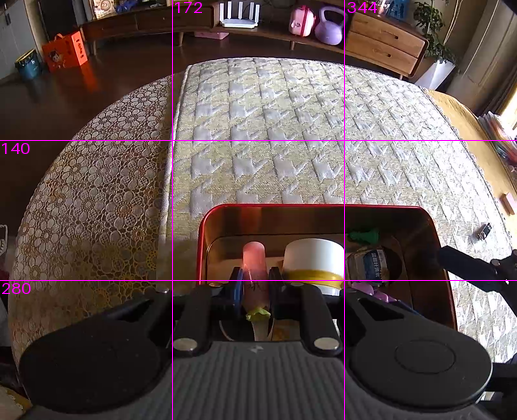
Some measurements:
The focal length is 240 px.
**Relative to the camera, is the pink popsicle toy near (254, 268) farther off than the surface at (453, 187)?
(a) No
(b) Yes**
(a)

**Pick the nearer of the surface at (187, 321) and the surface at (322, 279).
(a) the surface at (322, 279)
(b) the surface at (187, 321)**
(b)

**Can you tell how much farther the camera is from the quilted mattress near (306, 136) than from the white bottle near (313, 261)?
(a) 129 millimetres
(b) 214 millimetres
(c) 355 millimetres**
(a)

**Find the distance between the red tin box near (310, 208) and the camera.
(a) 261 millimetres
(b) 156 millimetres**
(b)

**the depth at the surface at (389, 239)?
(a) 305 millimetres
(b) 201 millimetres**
(b)

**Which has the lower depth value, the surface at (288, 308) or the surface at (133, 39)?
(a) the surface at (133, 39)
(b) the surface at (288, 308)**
(b)

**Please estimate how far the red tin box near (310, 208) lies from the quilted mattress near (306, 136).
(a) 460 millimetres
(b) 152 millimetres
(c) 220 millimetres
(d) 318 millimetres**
(b)

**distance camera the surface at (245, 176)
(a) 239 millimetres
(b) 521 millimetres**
(a)

